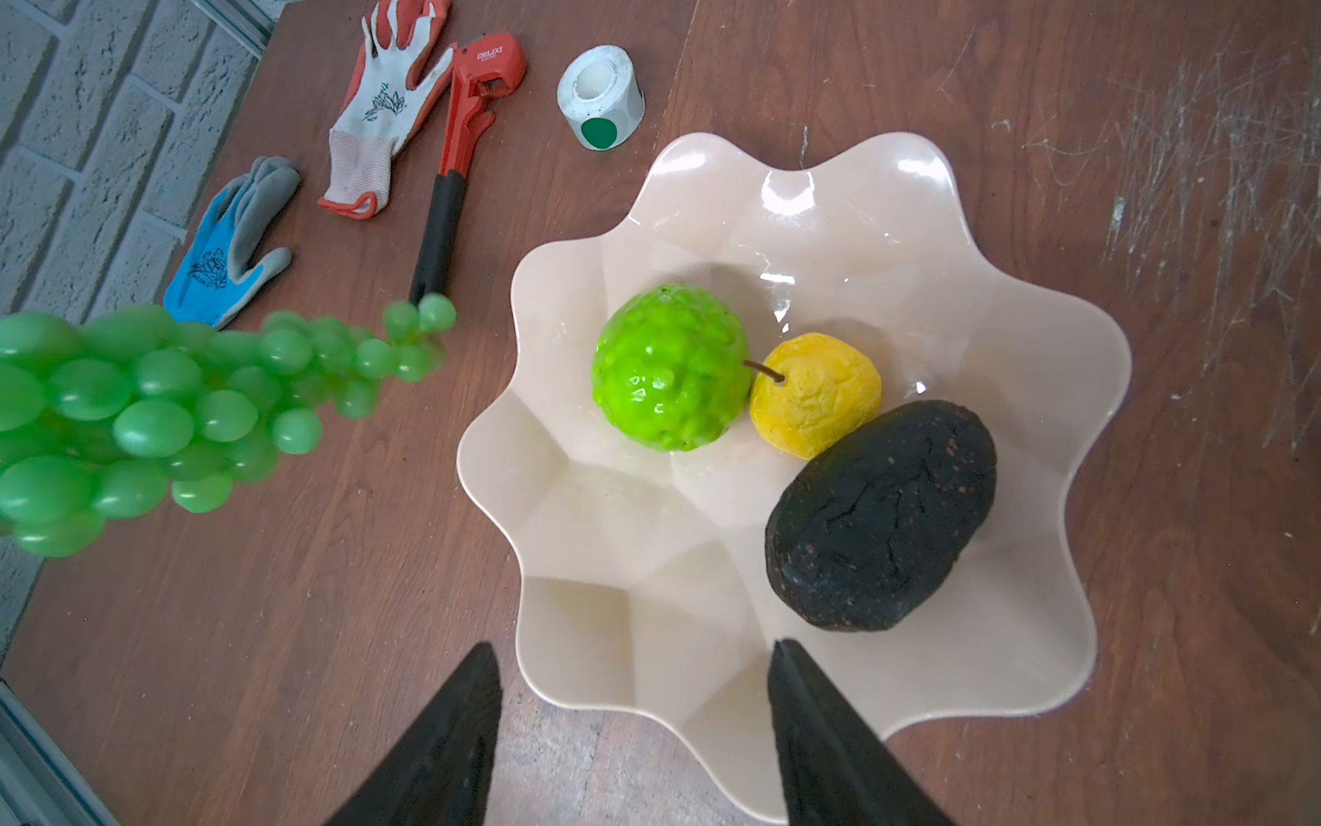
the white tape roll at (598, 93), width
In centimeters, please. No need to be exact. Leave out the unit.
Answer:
5
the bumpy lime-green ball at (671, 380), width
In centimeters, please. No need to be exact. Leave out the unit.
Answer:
7
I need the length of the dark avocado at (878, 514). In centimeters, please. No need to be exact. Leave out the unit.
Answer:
9
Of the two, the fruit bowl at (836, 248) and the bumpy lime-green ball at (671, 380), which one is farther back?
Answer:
fruit bowl
